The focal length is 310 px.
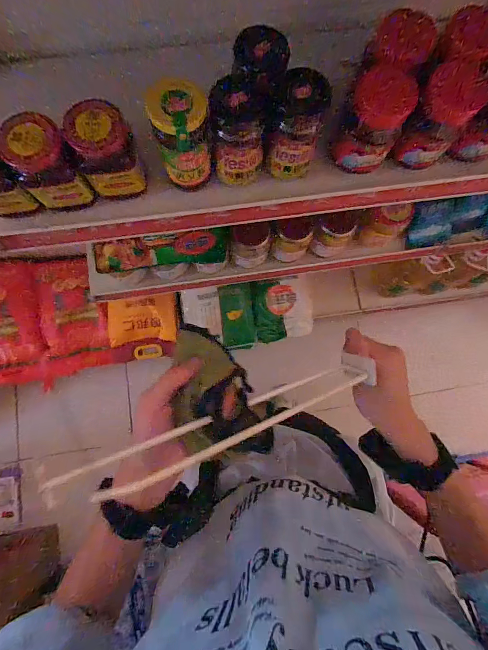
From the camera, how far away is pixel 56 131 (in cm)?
35.2

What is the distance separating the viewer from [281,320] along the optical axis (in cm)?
123.9

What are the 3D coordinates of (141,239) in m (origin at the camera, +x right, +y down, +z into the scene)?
(-0.201, -0.167, 0.618)

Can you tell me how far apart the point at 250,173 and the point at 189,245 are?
0.800 feet

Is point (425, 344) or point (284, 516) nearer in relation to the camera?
point (284, 516)

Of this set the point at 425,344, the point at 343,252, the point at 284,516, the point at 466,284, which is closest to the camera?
the point at 284,516

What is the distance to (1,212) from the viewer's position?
42.3 centimetres

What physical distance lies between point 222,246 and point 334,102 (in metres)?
0.32

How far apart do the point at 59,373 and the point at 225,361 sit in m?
1.26

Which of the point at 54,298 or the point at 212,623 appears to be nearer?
the point at 212,623

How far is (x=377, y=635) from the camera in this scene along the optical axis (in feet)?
0.70

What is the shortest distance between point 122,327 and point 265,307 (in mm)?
548

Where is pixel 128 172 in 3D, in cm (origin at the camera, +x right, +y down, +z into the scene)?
(-15.1, -19.9, 41.1)

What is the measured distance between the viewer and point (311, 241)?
71.9 centimetres

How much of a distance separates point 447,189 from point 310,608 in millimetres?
593

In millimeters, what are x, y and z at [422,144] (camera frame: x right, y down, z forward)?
(251, -253, 440)

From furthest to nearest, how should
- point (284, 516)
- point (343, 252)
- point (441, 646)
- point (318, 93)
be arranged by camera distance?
point (343, 252) → point (318, 93) → point (284, 516) → point (441, 646)

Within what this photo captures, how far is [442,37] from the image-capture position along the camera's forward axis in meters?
0.39

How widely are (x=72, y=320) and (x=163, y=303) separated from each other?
1.173ft

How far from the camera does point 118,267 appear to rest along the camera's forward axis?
0.65m

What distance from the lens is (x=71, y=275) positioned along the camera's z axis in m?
1.18

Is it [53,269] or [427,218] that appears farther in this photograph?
[53,269]

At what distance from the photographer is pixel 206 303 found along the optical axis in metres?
1.16
